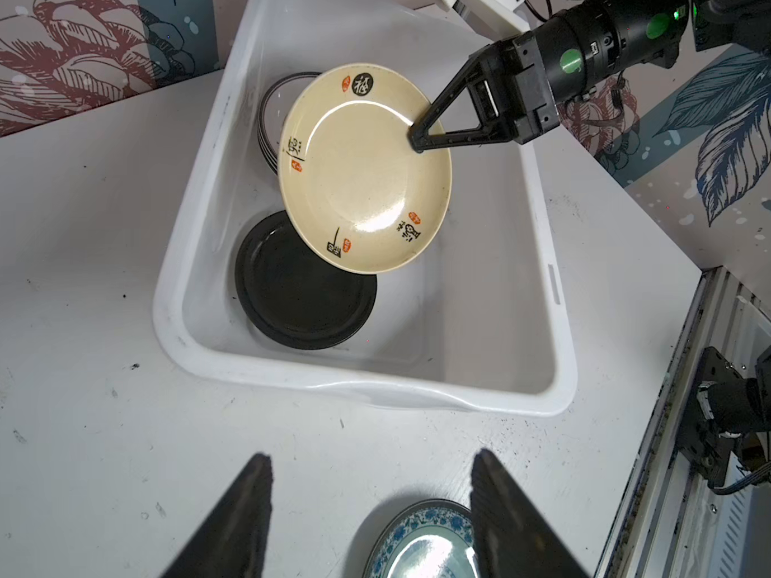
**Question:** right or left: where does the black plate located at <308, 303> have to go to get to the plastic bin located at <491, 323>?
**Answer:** Right.

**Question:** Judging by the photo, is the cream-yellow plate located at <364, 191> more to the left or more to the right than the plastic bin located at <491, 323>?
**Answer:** Left.

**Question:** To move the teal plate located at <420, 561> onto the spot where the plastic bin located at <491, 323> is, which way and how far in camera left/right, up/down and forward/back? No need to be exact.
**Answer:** Right by 8 centimetres, up by 19 centimetres, forward by 5 centimetres.

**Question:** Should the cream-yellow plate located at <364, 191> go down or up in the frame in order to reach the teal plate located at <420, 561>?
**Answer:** Down.

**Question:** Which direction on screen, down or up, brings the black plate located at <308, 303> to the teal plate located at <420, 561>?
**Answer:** Down.

